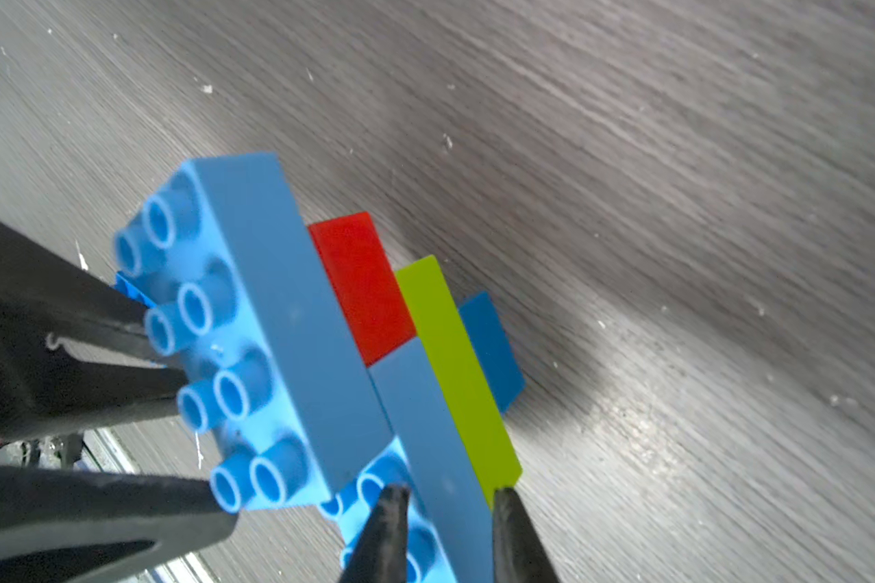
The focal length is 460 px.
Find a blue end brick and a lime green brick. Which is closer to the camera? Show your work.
Blue end brick: pixel (215, 247), depth ≈ 8.0 cm
Lime green brick: pixel (453, 338), depth ≈ 11.9 cm
Comparison: 8.0 < 11.9
Closer: blue end brick
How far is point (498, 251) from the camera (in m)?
0.143
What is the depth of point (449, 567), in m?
0.096
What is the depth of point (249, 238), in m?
0.082
